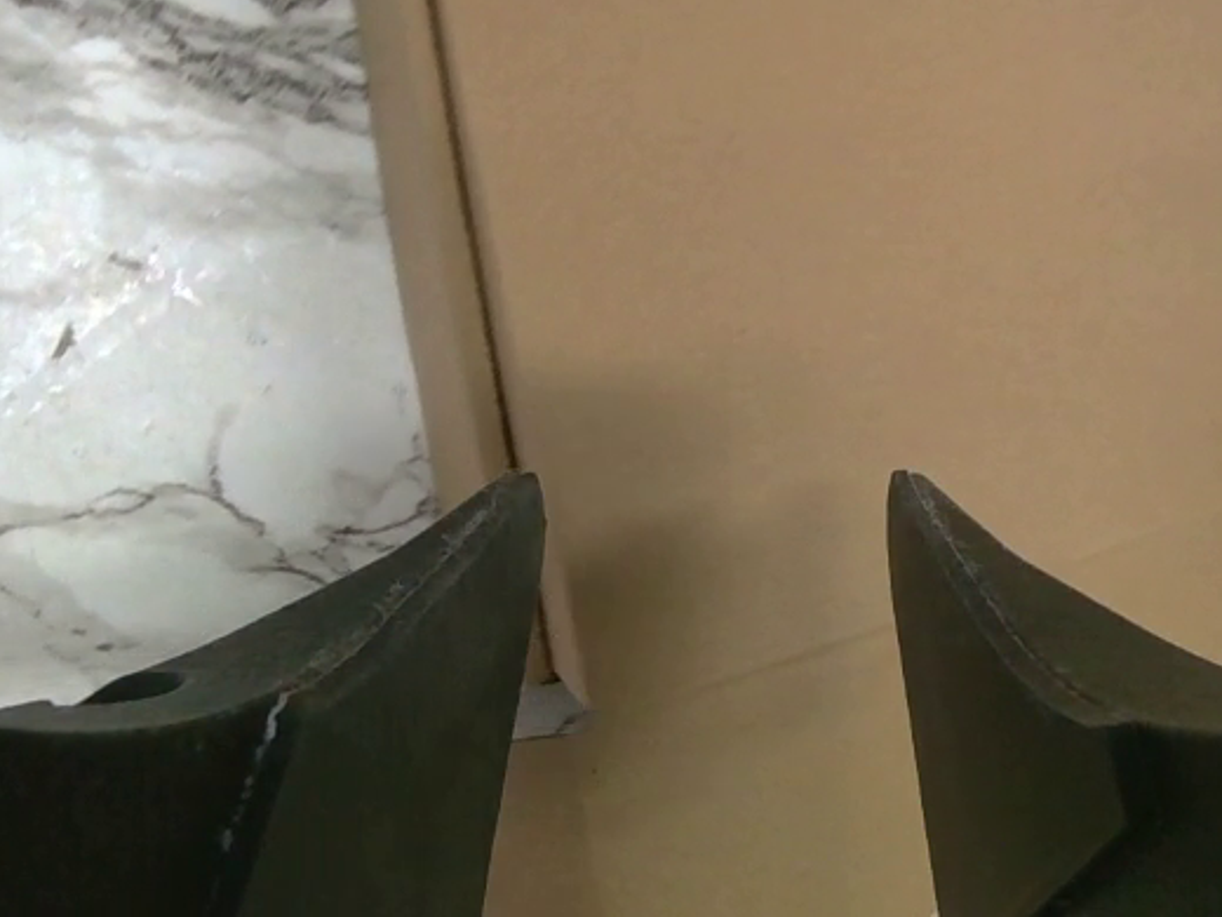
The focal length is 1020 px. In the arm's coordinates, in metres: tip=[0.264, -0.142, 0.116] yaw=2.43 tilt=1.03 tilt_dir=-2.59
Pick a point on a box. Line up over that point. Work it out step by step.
Box: pixel (884, 189)
Where the gripper would land: (650, 487)
Error right in the image ≈ 0.050 m
Error up in the image ≈ 0.058 m
Image right, in the arm's axes = (cos(yaw), sin(yaw)) = (cos(2.43), sin(2.43)) = (-0.757, 0.653)
Image up, in the arm's axes = (-sin(yaw), cos(yaw)) = (-0.653, -0.757)
Move = error right × image right + error up × image up = 0.050 × (-0.757, 0.653) + 0.058 × (-0.653, -0.757) = (-0.076, -0.011) m
New position = tip + move = (0.264, -0.142) + (-0.076, -0.011) = (0.188, -0.153) m
Length of the move = √((-0.076)² + (-0.011)²) = 0.077 m
Lined up before moving (within 0.02 m)? 0.077 ≥ 0.02, so no
